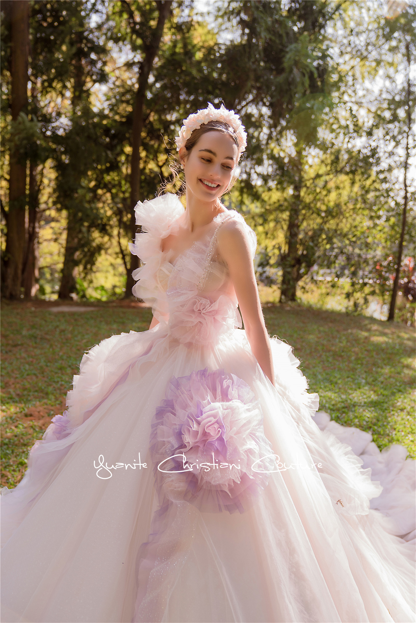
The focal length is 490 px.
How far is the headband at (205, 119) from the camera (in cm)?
136.0
